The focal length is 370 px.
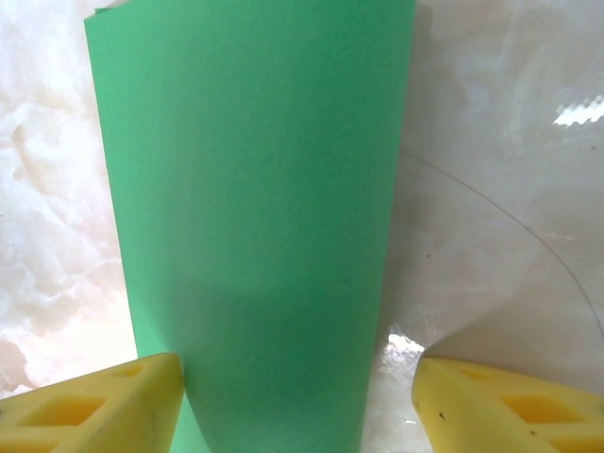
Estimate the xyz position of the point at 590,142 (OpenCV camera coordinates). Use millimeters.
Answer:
(52, -16, 66)

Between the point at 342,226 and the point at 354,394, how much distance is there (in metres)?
0.046

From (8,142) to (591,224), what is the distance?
161 millimetres

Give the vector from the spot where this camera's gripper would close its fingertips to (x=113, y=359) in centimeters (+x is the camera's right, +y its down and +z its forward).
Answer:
(-7.0, 1.2, 4.1)

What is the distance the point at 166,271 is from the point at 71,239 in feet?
0.188

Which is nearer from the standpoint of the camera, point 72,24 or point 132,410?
point 132,410

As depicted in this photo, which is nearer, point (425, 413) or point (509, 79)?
point (509, 79)

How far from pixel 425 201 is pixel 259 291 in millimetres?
40

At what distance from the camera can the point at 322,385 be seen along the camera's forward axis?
0.086m

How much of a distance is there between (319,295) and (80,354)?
116mm

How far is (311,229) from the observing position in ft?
0.232

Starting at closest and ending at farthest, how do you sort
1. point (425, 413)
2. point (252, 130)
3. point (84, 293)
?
point (252, 130)
point (425, 413)
point (84, 293)

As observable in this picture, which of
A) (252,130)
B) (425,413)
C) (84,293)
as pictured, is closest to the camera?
(252,130)

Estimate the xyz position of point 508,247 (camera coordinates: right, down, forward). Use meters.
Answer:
(0.042, 0.004, 0.076)

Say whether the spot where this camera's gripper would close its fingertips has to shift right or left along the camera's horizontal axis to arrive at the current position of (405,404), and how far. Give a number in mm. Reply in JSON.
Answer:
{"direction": "right", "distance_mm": 26}

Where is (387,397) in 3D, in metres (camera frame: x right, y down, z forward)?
(0.022, 0.044, 0.097)

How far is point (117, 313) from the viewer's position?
126 millimetres

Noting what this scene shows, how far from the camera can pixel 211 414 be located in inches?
3.74

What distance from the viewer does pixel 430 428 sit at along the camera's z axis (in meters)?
0.090

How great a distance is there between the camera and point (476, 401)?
6.8 centimetres

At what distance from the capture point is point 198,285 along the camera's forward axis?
3.28 inches

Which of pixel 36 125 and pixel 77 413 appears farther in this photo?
pixel 36 125

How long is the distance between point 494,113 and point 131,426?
89mm

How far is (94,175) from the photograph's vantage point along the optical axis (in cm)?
11.1

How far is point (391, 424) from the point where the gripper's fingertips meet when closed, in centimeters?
2.9

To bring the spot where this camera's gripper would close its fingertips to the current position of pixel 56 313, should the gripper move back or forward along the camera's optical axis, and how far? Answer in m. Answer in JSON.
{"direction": "forward", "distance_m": 0.046}

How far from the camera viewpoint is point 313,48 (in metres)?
0.060
